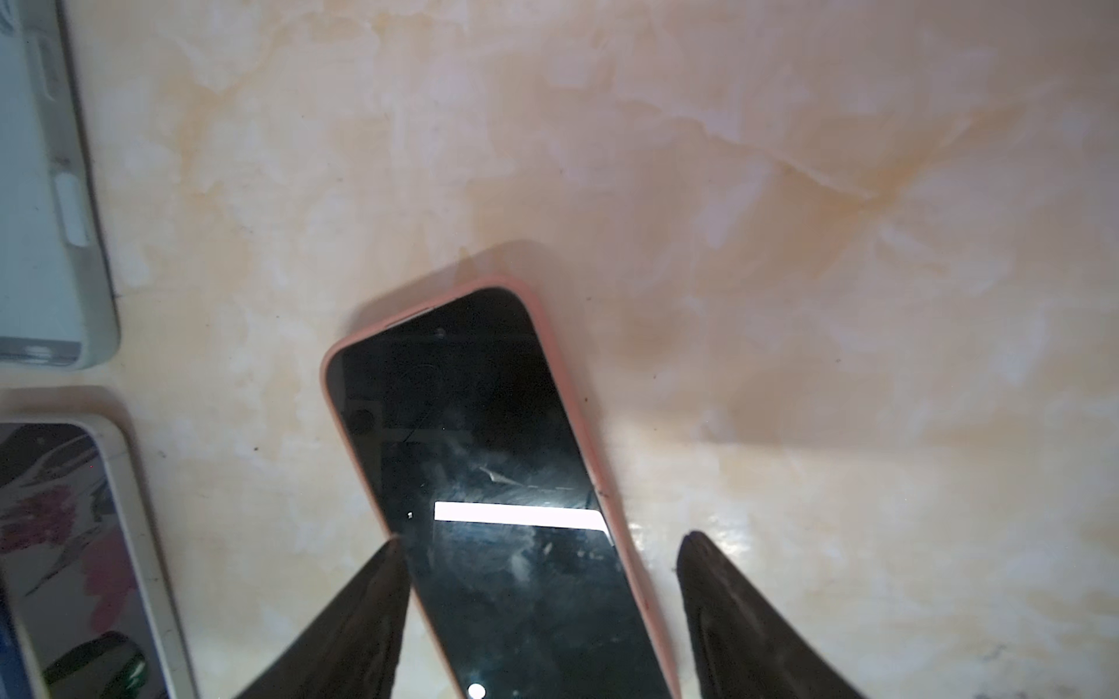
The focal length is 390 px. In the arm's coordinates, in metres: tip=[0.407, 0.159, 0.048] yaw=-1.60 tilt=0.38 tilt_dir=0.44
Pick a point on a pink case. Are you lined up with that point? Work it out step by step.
Pink case: pixel (604, 486)
Going straight down, the gripper lands at: (554, 495)
Gap right in the image ≈ 0.015 m
Gap up in the image ≈ 0.001 m
Image right, in the arm's axes = (cos(yaw), sin(yaw)) = (cos(-1.60), sin(-1.60)) = (-0.029, -1.000)
Image up, in the arm's axes = (-sin(yaw), cos(yaw)) = (1.000, -0.029)
Move = gap right * image right + gap up * image up = 0.015 * (-0.029, -1.000) + 0.001 * (1.000, -0.029) = (0.001, -0.015) m
Goal = tip + move = (0.407, 0.159) + (0.001, -0.015) = (0.408, 0.144) m
Distance to move = sqrt(0.001^2 + (-0.015)^2) = 0.015 m
Lined up (within 0.02 m)? 0.015 < 0.02, so yes
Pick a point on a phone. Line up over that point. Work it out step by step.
Phone: pixel (452, 399)
Going straight down, the gripper lands at: (554, 495)
Gap right in the image ≈ -0.032 m
Gap up in the image ≈ 0.028 m
Image right, in the arm's axes = (cos(yaw), sin(yaw)) = (cos(-1.60), sin(-1.60)) = (-0.029, -1.000)
Image up, in the arm's axes = (-sin(yaw), cos(yaw)) = (1.000, -0.029)
Move = gap right * image right + gap up * image up = -0.032 * (-0.029, -1.000) + 0.028 * (1.000, -0.029) = (0.029, 0.031) m
Goal = tip + move = (0.407, 0.159) + (0.029, 0.031) = (0.436, 0.190) m
Distance to move = sqrt(0.029^2 + 0.031^2) = 0.042 m
Lined up to begin with (within 0.02 m)? 0.042 >= 0.02, so no
